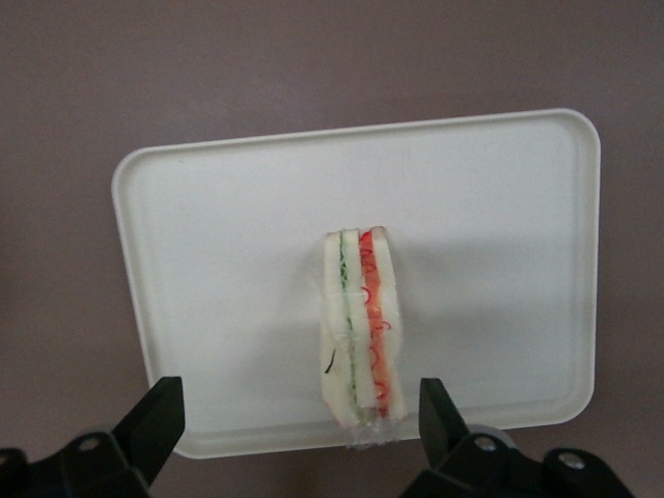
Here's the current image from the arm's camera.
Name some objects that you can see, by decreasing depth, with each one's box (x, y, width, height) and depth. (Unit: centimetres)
white tray: [113, 110, 487, 348], 32.5 cm
wrapped sandwich: [321, 227, 86, 217], 29.4 cm

